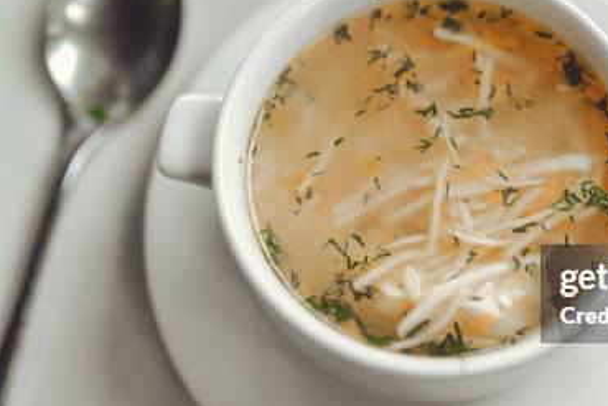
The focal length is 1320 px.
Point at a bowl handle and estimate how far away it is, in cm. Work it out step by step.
Position in the image: (190, 139)
Endpoints: (180, 180), (198, 94)
Apparent size = √((198 - 180)² + (180 - 94)²) = 88 px
Actual size ≈ 2.2 cm
Depth = focal length · actual size / apparent size = 1320 · 2.2 / 88 = 33.0 cm
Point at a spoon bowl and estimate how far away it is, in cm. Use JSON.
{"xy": [114, 18], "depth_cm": 40.3}
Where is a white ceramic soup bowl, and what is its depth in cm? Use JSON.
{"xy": [233, 124], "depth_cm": 32.9}
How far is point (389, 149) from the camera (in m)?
0.348
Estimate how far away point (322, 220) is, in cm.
34.0
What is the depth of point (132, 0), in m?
0.405
